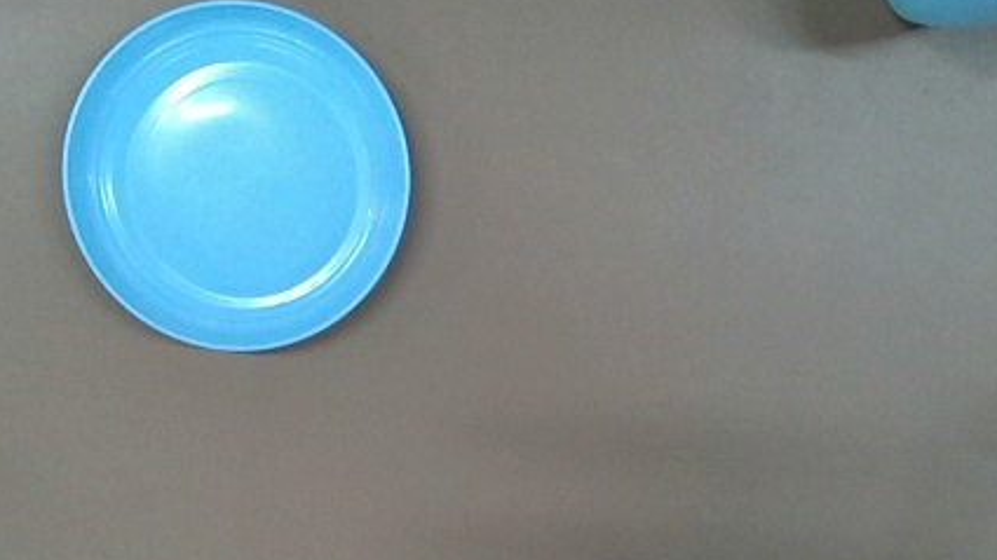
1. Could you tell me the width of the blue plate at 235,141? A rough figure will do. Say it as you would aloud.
One hundred ninety-eight millimetres.
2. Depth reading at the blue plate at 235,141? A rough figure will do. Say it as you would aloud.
Five hundred thirty-four millimetres.
